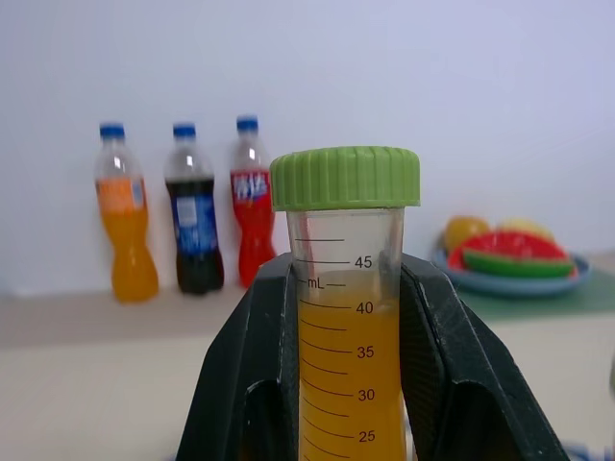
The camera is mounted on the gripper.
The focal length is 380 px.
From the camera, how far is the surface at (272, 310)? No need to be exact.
0.07 m.
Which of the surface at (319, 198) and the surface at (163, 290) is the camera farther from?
The surface at (163, 290).
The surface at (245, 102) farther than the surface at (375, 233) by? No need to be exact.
0.47 m.
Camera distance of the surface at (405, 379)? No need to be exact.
0.08 m.
